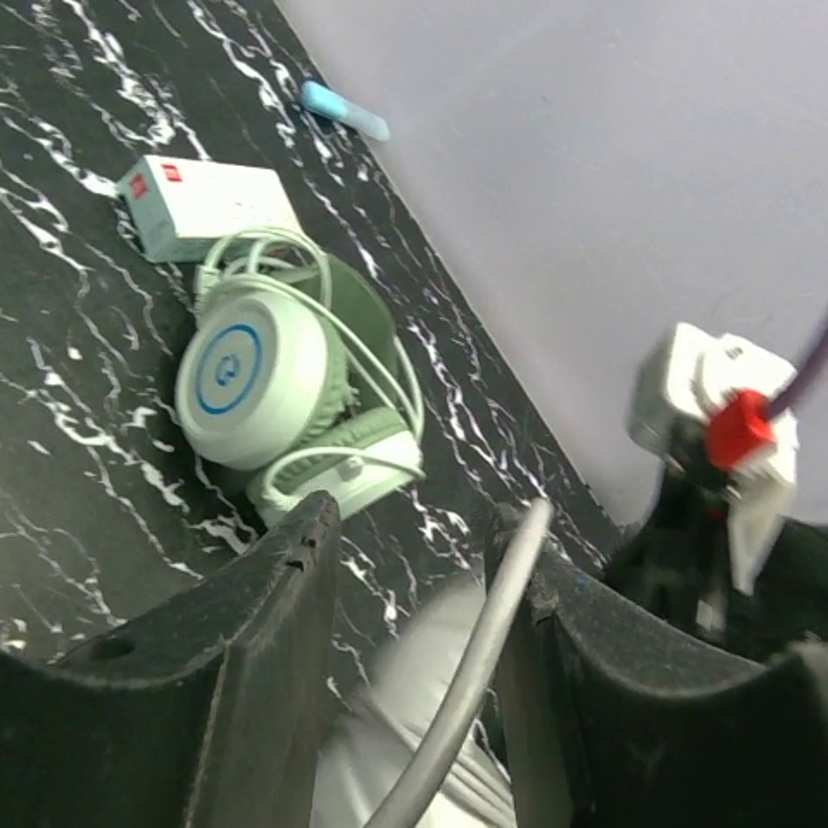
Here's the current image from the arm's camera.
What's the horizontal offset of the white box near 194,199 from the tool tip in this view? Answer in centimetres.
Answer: For the white box near 194,199: 13.9 centimetres left.
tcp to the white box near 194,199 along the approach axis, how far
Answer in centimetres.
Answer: I'd say 31.8 centimetres.
